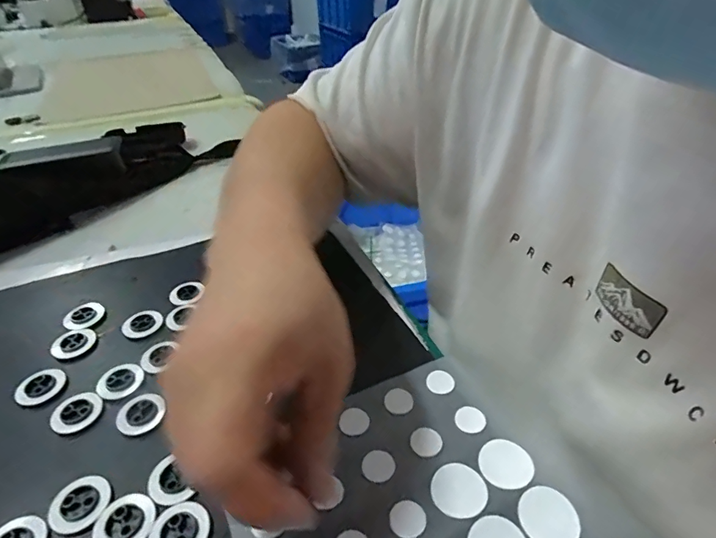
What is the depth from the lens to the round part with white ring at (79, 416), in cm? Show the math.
Edges: (50, 428), (102, 400)
Physical size across the view: about 3.7 cm
Size in the image = sqrt((102 - 50)^2 + (428 - 400)^2) = 59 px
Focal length: about 430 px
Depth = focal length * physical size / size in the image = 430 * 3.7 / 59 = 27.0 cm
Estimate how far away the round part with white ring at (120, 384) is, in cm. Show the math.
Edges: (97, 393), (142, 369)
Physical size across the view: about 3.4 cm
Size in the image = sqrt((142 - 97)^2 + (393 - 369)^2) = 51 px
Depth = focal length * physical size / size in the image = 430 * 3.4 / 51 = 28.7 cm
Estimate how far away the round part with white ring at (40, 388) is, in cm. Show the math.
Edges: (16, 403), (64, 372)
Physical size across the view: about 3.7 cm
Size in the image = sqrt((64 - 16)^2 + (403 - 372)^2) = 57 px
Depth = focal length * physical size / size in the image = 430 * 3.7 / 57 = 27.9 cm
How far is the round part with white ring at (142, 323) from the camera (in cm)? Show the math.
Edges: (123, 334), (161, 315)
Physical size across the view: about 3.3 cm
Size in the image = sqrt((161 - 123)^2 + (334 - 315)^2) = 42 px
Depth = focal length * physical size / size in the image = 430 * 3.3 / 42 = 33.8 cm
